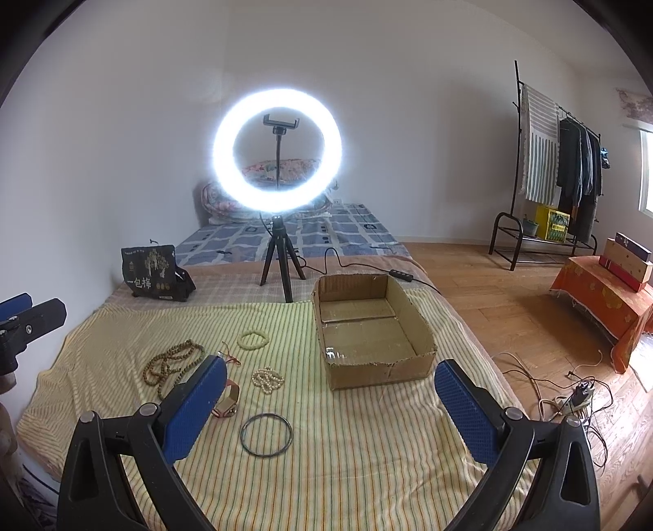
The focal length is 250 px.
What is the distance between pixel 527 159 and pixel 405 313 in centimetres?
181.1

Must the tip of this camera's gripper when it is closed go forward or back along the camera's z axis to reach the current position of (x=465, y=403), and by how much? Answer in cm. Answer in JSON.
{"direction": "back", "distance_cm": 5.6}

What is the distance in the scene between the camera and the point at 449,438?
0.849ft

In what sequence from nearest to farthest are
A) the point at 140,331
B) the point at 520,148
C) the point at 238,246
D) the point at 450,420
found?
the point at 450,420, the point at 140,331, the point at 238,246, the point at 520,148

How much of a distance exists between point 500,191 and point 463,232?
1.758ft

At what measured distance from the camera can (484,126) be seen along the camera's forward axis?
1.45 m

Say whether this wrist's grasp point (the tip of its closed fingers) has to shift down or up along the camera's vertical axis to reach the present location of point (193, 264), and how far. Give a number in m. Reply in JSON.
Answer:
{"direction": "up", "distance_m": 0.109}

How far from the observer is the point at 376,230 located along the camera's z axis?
116.4 cm

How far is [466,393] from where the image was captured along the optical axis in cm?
7.4

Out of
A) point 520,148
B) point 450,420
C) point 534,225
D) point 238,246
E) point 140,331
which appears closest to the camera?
point 450,420

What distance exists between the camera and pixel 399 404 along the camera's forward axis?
32.3 centimetres

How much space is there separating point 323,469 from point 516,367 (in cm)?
89.1

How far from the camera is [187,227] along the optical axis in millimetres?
1140

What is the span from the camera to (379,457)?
0.826 ft

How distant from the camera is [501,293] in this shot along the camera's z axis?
122.8cm

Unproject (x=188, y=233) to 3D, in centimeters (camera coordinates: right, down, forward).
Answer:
(-73.2, -26.3, 114.6)

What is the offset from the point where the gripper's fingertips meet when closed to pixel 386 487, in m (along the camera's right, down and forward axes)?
(0.066, 0.198, 0.085)

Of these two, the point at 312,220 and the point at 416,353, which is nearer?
the point at 416,353

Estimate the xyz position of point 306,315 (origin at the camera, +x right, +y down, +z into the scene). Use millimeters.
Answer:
(-47, 66, 525)

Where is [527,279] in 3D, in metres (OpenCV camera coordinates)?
(1.435, -0.037, 1.389)

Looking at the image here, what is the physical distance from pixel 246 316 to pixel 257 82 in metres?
1.73

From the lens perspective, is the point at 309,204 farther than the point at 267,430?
Yes

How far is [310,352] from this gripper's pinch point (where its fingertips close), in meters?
0.31

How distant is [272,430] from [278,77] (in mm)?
1962

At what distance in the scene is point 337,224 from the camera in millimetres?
1248

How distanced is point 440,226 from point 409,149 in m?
0.69

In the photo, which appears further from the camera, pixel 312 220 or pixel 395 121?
pixel 395 121
